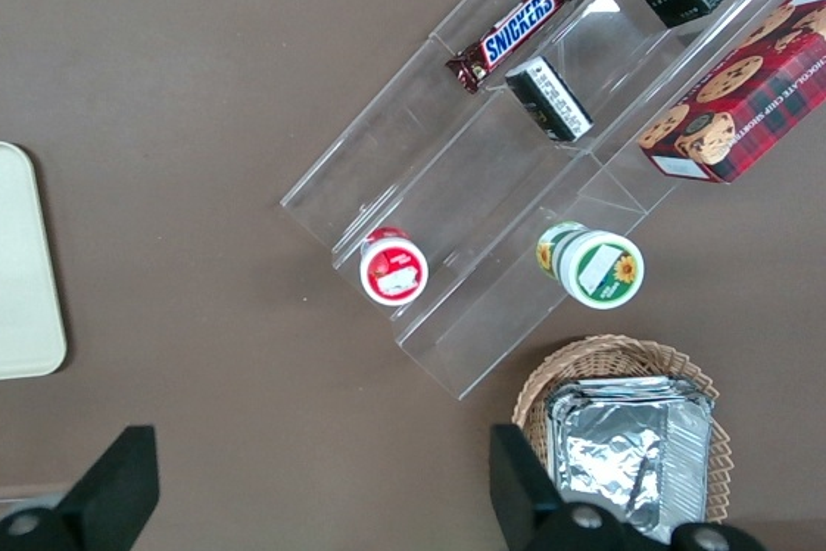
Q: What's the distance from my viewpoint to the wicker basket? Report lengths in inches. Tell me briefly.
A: Maybe 25.0 inches.
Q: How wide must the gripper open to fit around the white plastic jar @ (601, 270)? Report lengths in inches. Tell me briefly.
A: Around 1.9 inches across.
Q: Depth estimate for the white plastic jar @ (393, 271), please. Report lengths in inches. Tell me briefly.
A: Maybe 17.1 inches.
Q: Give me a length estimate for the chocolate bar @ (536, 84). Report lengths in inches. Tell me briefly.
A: It's about 2.8 inches long.
